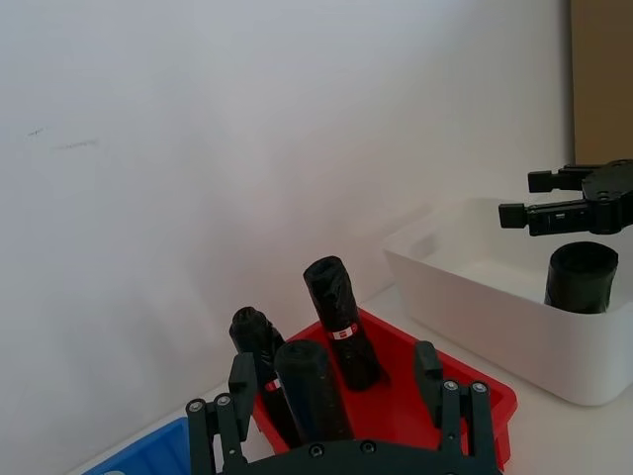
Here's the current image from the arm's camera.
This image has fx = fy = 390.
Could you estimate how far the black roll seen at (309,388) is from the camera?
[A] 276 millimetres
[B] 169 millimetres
A
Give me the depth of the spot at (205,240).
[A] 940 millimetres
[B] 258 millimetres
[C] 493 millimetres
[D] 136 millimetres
C
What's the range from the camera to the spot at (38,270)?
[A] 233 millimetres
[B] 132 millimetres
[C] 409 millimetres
C
